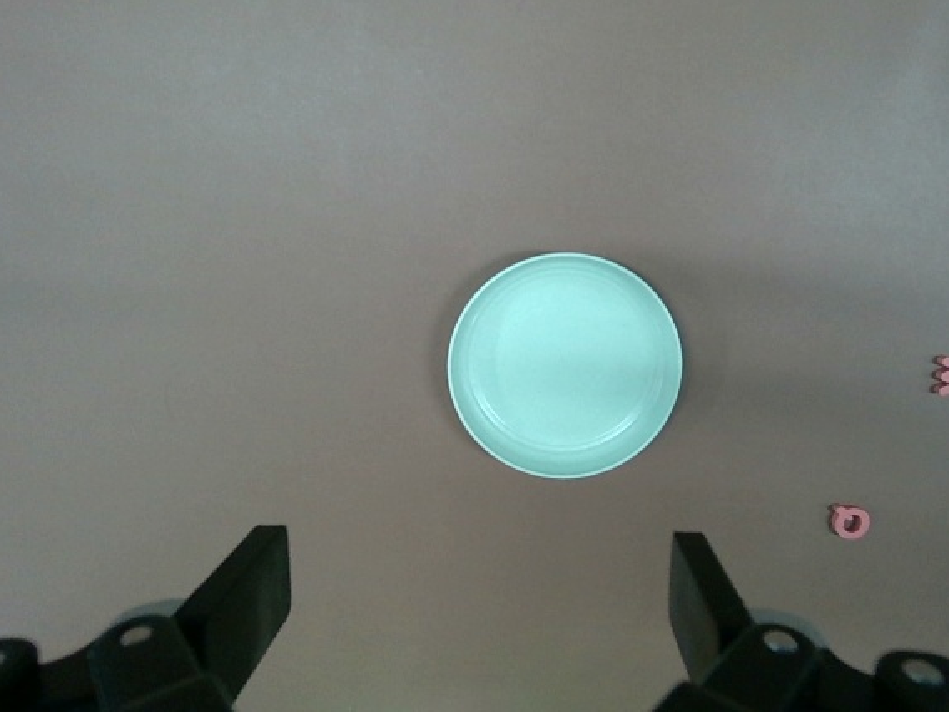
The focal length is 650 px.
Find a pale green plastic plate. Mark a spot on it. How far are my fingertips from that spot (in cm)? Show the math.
Where the fingertips would meet: pixel (482, 563), depth ≈ 16.4 cm
Pale green plastic plate: pixel (563, 356), depth ≈ 57.1 cm
Forward = object depth - fingertip depth = 57.1 - 16.4 = 40.7 cm
Right of the fingertips ≈ 4.6 cm
Down from the fingertips ≈ -2.8 cm
Straight-line distance = sqrt(forward^2 + right^2 + down^2) = sqrt(40.7^2 + 4.6^2 + (-2.8)^2) = 41.1 cm
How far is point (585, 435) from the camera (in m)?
0.585
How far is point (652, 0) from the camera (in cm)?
51.5
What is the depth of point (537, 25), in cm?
51.9
